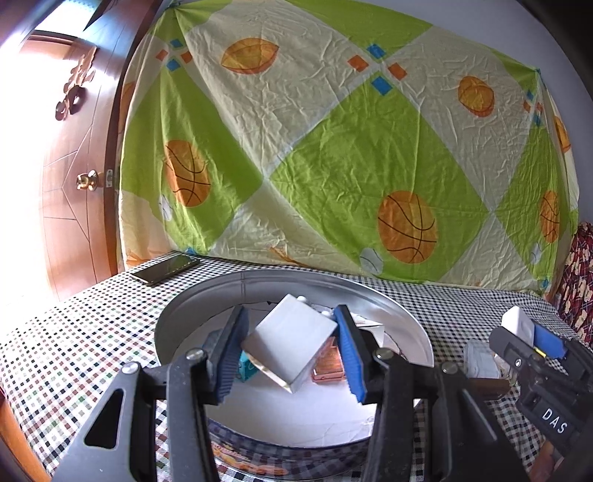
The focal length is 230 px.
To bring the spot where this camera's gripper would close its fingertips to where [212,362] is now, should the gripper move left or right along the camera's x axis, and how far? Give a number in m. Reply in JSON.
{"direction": "left", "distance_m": 0.028}

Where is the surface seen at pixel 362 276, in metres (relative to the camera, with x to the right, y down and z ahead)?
(0.169, 0.053, 0.509)

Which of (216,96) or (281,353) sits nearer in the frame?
(281,353)

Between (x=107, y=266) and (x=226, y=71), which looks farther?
(x=107, y=266)

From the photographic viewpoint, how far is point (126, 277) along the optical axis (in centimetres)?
37.9

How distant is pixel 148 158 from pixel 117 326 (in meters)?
0.44

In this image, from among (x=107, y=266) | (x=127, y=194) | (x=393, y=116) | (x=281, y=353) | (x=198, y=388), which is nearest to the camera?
(x=198, y=388)

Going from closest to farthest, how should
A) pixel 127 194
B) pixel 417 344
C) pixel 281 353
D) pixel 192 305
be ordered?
1. pixel 281 353
2. pixel 417 344
3. pixel 192 305
4. pixel 127 194

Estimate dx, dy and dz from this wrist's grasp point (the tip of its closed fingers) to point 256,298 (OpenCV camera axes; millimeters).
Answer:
(-49, 32, 200)

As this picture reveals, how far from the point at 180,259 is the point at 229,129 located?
0.32m

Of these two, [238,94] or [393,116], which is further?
[238,94]

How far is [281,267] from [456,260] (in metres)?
0.43

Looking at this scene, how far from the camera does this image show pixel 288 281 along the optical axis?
1.095ft

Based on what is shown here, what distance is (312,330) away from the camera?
0.336ft

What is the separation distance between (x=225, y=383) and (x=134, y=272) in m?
0.46

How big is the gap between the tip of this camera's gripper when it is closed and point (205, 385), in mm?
73

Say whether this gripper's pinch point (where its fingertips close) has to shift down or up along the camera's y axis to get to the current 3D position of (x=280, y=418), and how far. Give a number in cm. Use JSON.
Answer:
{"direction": "down", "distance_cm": 10.7}

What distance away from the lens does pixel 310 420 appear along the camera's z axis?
15.6 cm

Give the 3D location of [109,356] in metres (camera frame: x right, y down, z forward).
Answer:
(-0.210, 0.120, 0.181)

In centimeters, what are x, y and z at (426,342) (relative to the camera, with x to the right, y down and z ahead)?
(13.2, 8.6, 17.8)

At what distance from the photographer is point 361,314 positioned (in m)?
0.30

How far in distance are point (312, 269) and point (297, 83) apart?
42.2 cm

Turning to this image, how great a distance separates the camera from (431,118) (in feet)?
1.17

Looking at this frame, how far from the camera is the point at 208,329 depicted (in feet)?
0.88

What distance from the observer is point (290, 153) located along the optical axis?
1.413 feet

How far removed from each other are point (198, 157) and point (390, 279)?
530 millimetres

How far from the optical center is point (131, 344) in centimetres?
21.2
